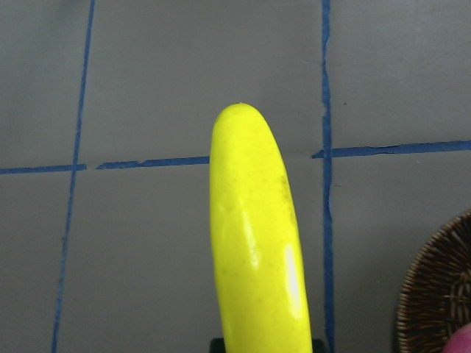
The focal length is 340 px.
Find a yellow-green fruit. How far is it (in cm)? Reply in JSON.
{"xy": [259, 272], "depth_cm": 13.8}
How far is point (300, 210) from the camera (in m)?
0.39
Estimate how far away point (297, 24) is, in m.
0.43
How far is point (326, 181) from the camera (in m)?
0.39
